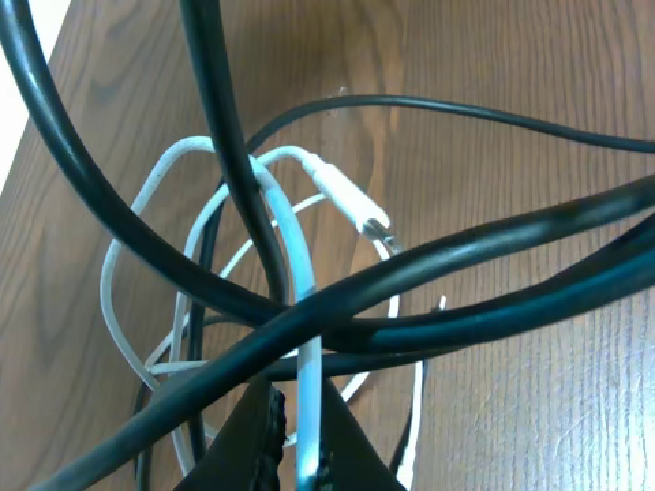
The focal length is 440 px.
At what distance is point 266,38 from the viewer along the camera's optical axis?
37.1 cm

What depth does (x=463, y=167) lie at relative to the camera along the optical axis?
30.1cm

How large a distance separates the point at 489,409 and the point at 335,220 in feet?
0.489

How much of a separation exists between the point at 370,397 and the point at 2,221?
0.352 metres

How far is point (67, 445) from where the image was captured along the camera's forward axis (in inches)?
11.72

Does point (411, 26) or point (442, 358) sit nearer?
point (442, 358)

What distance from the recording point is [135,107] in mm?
380

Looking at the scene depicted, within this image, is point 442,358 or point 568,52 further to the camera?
point 568,52

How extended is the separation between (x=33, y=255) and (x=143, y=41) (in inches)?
8.64

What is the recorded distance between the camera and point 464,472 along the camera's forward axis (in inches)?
9.77

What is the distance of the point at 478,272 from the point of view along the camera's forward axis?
10.98 inches

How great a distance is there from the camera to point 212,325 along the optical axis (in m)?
0.302

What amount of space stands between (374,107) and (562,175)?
0.437 feet

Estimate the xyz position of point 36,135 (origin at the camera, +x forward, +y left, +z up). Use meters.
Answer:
(0.396, 0.275, 0.104)

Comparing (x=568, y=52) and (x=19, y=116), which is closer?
(x=568, y=52)

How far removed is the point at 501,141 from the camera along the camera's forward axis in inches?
11.86

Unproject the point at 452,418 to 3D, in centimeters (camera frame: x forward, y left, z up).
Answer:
(25.7, -7.0, -9.8)

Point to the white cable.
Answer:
(294, 253)
